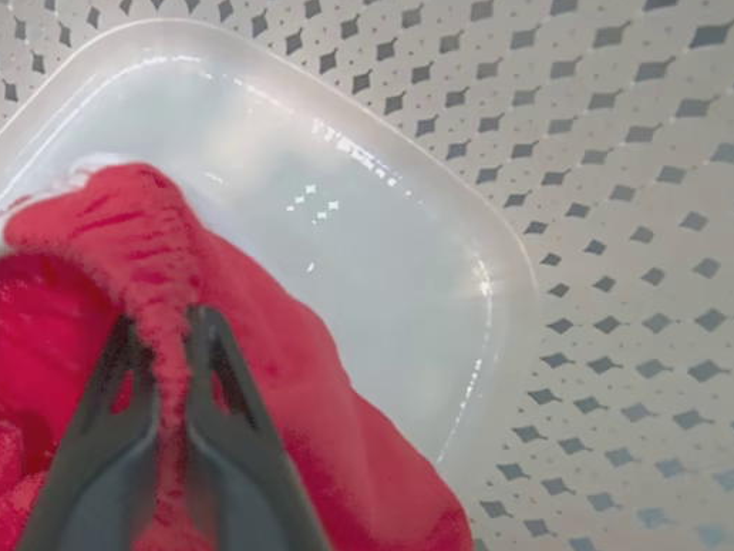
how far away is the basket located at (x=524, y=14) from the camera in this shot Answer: I'd say 187 mm.
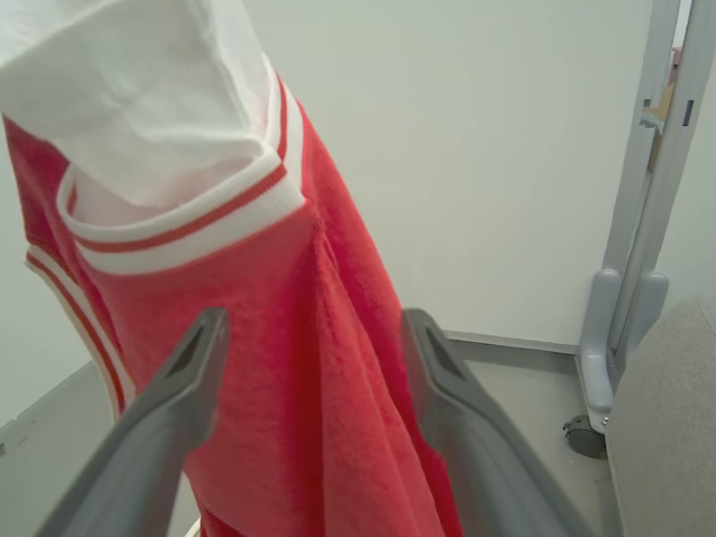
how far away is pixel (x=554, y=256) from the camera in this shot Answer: I'd say 797 mm.
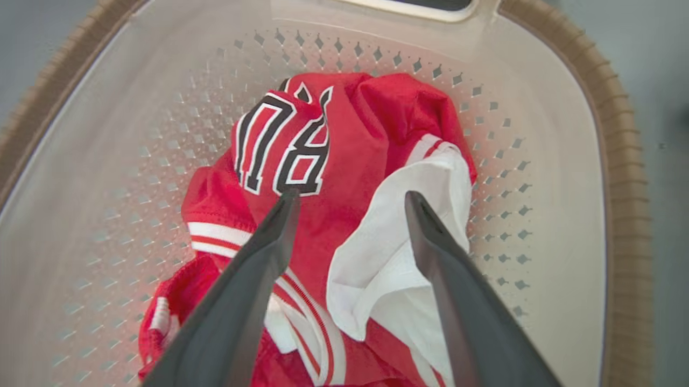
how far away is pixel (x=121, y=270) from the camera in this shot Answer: I'd say 140 mm.
